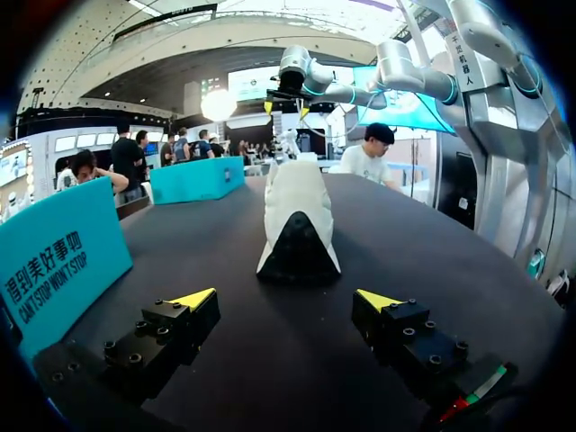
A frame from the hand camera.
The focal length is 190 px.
Question: The spot at pixel column 318, row 184 closer than the spot at pixel column 226, row 372?
Answer: No.

Question: Please give distance of the spot at pixel column 182, row 263 from the spot at pixel column 318, row 184. [inches] Leave out the unit.
Answer: 8.2

Question: how far away is the spot at pixel column 231, row 132 from the camera in this shot
[inches] Leave out the unit.
Answer: 237.2

Question: quick check: the spot at pixel column 182, row 263 or the spot at pixel column 161, row 85 closer to cam?
Answer: spot at pixel column 182, row 263

Question: Quick one: depth of the spot at pixel column 251, row 373, in inches? Leave out the unit.
Answer: 3.8

